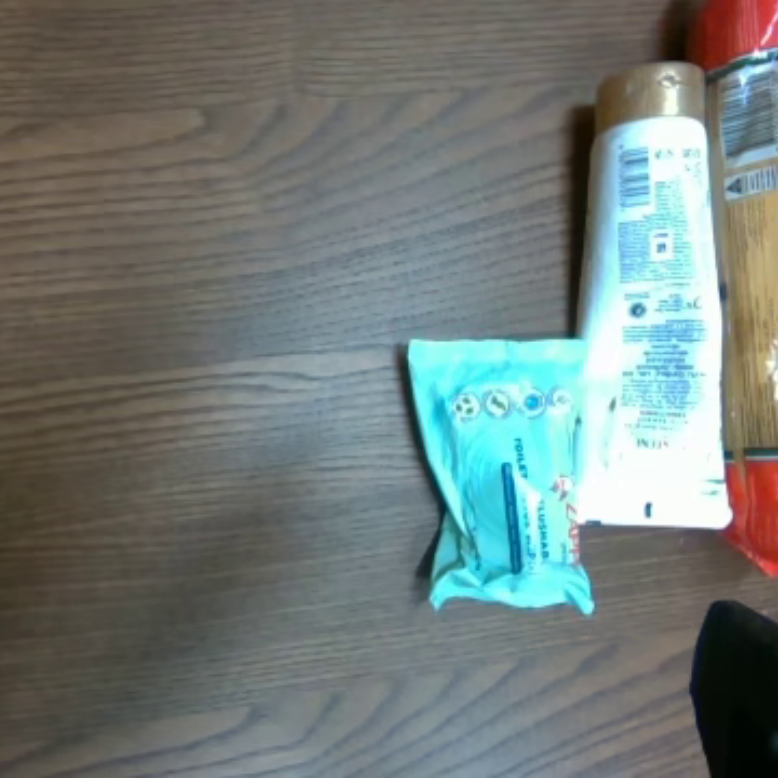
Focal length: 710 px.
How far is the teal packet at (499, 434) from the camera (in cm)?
33.1
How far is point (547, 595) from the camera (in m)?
0.320
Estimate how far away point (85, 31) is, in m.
0.331
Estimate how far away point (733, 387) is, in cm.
32.6
